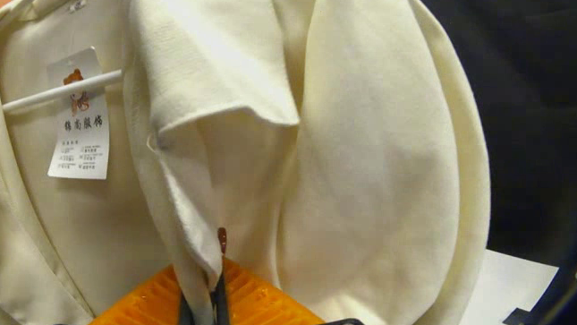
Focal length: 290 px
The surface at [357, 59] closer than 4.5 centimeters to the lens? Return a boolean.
false
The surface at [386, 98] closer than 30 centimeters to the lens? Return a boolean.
true
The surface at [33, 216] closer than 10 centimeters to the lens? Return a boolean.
false
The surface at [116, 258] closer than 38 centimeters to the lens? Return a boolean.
true
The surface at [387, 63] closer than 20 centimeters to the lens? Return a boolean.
true
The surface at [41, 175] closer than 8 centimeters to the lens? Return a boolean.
false
